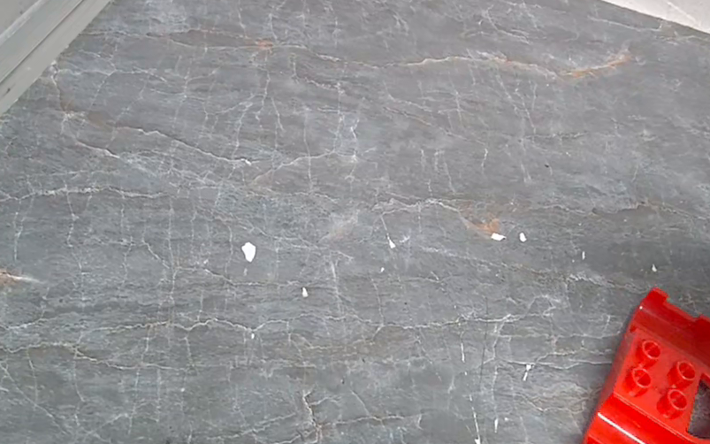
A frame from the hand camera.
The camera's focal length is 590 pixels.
Estimate the real-world distance between the surface at (1, 158) and the surface at (463, 363). Reply in plain English.
It's about 24.3 centimetres.

So how far is the surface at (201, 175) from the surface at (10, 39)? Reply in plain English.
Just about 22.5 centimetres.

Is the surface at (463, 363) farther from the camera than the surface at (286, 207)?
no

Check the photo: how much farther is the surface at (503, 104) than the surface at (1, 158)? Reply in plain English.
Estimated 8.9 centimetres.

